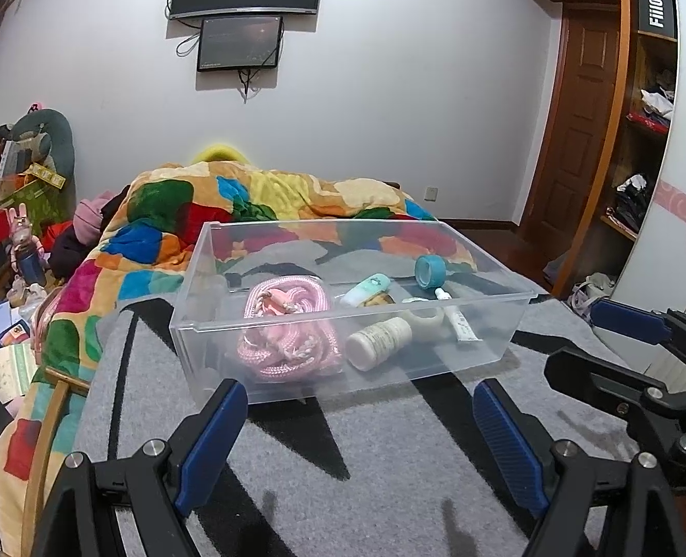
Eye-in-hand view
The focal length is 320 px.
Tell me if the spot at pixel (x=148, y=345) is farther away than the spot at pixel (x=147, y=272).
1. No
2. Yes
1.
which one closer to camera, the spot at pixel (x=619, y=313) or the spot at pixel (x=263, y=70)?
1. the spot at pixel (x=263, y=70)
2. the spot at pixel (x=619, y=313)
2.
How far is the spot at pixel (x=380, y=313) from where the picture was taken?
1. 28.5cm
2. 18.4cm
2.
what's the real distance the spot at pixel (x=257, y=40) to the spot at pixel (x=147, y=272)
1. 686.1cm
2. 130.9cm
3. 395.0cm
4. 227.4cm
2.
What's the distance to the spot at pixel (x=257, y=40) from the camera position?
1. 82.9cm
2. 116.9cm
2.
